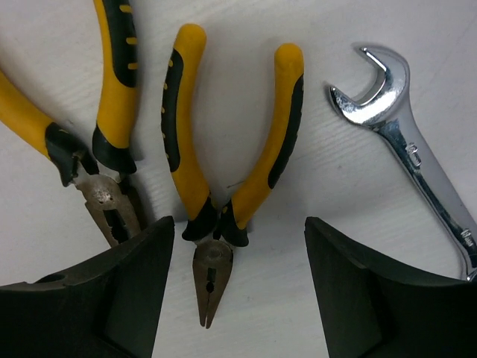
Sweeping your eyes across the image from left to right, which do you reach first, the pliers at x=212, y=260 or the silver wrench at x=383, y=111? the pliers
Suppose the silver wrench at x=383, y=111 stays put and the gripper edges right from the camera's view. Does the gap between them shrink? yes
A scan reads the image's pixels row by row starting from the bottom. Which does it reach first, the silver wrench at x=383, y=111 or the pliers at x=212, y=260? the pliers
